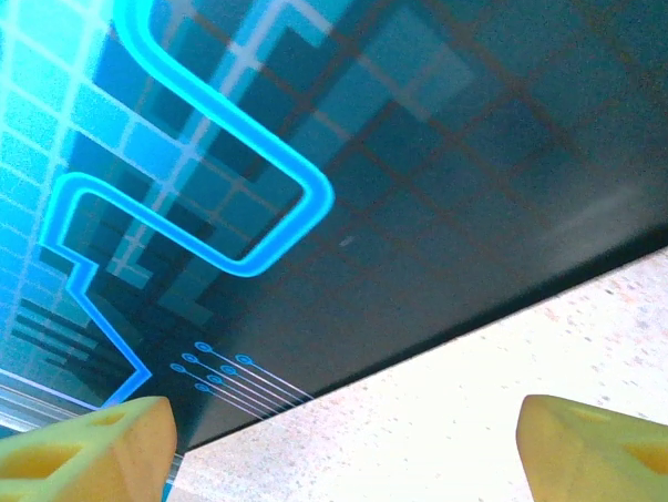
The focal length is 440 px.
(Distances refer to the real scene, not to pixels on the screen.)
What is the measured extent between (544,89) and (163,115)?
0.200 m

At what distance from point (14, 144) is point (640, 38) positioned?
0.356 m

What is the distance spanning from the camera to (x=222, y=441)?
0.599 meters

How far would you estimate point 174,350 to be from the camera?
0.454m

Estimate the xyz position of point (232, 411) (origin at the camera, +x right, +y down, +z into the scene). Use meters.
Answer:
(-0.127, 0.201, 0.538)

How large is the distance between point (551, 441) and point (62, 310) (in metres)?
0.485

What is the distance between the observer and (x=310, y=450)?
404 mm

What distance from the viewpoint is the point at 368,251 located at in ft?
0.948

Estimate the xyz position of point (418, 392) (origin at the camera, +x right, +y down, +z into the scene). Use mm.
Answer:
(64, 108, 328)

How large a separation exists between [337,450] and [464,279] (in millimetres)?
193

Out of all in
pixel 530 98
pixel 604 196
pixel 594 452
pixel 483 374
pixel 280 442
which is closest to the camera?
pixel 594 452

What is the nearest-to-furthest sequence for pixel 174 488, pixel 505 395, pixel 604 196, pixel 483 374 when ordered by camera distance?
pixel 604 196 < pixel 505 395 < pixel 483 374 < pixel 174 488

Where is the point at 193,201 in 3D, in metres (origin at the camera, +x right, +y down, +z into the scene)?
(-0.094, -0.033, 0.292)

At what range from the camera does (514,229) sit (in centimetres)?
25.0

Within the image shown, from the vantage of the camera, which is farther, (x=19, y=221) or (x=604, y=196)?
(x=19, y=221)

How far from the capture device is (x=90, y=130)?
0.267m

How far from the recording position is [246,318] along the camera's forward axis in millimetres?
379

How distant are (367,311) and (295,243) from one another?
8.2cm

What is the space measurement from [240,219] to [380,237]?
0.312 ft

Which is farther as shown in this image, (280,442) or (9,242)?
(280,442)

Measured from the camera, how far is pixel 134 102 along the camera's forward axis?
0.246 m

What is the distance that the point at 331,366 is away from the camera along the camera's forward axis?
406 millimetres
